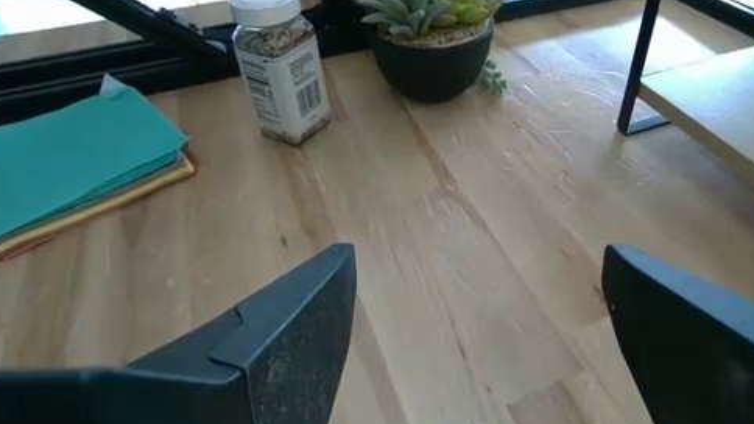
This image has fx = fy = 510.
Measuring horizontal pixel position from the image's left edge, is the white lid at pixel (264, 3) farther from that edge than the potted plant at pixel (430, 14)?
no
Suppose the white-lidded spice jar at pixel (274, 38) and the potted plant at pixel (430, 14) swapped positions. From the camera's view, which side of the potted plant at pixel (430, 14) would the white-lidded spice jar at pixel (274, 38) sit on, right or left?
right
